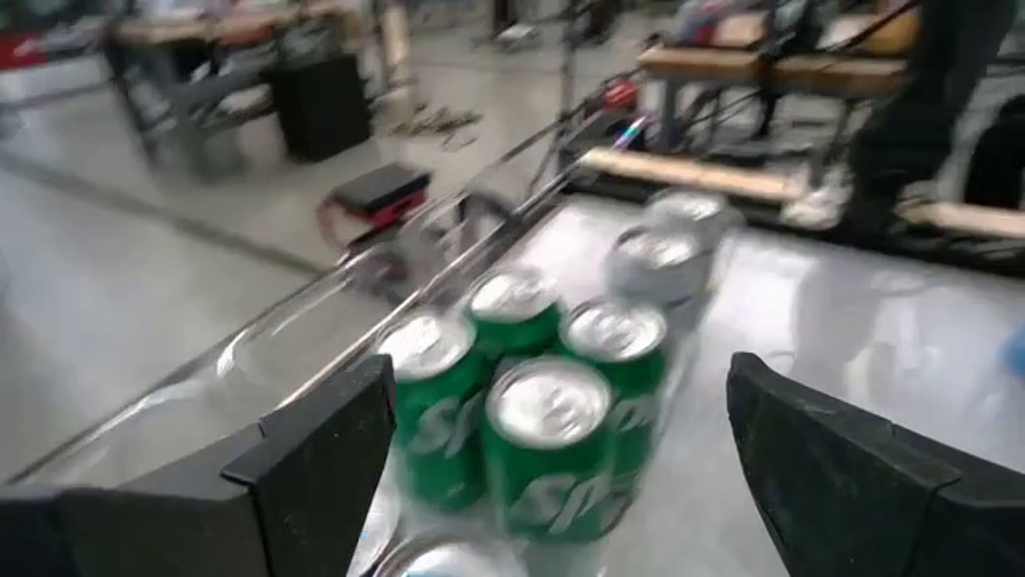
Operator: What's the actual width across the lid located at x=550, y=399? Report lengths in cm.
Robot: 5.7 cm
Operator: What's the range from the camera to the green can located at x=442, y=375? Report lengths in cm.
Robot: 26.8 cm
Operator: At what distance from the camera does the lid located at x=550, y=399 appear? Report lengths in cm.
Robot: 24.5 cm
